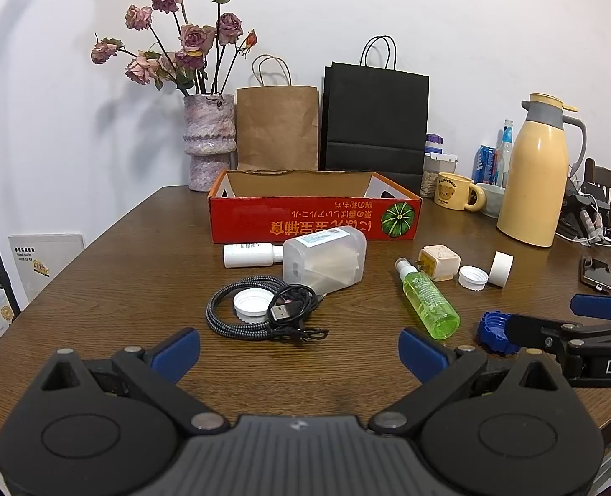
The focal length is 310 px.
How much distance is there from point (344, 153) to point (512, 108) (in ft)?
2.12

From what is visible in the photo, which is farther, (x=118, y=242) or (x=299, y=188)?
(x=299, y=188)

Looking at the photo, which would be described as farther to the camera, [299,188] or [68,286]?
[299,188]

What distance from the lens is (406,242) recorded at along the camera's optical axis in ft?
1.62

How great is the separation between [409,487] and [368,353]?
8.92 inches

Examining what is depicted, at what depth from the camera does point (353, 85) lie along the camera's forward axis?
2.176ft

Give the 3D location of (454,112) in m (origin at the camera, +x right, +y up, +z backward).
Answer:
(0.450, 0.408, -0.799)

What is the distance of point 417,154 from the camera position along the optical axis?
728 mm

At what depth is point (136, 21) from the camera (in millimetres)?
482

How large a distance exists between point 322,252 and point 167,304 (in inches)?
6.81

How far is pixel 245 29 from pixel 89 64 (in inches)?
19.15

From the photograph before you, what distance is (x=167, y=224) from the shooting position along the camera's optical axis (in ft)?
1.70

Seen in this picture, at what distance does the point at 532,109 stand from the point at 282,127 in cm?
58.5

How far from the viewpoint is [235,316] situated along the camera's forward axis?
296mm

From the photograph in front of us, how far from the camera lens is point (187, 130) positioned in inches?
26.21

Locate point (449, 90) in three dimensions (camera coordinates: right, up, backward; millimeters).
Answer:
(426, 467, -770)

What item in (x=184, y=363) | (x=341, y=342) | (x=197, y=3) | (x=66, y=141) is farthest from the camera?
(x=66, y=141)

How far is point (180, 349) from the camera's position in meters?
0.11

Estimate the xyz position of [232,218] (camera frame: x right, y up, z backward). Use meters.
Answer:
(-0.104, 0.042, -0.437)

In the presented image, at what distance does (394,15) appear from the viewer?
669mm

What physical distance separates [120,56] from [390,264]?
0.89 m

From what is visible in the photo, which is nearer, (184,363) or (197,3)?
(184,363)

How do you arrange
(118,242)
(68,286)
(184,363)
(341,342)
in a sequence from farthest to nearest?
1. (118,242)
2. (68,286)
3. (341,342)
4. (184,363)
